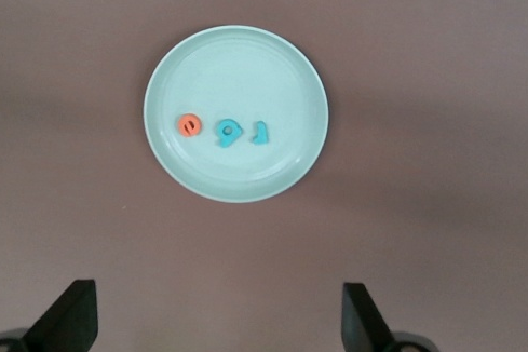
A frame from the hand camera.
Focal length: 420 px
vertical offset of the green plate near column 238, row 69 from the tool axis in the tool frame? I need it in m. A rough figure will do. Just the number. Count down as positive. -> -0.10
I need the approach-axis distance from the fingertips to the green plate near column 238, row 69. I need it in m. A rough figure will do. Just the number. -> 0.30
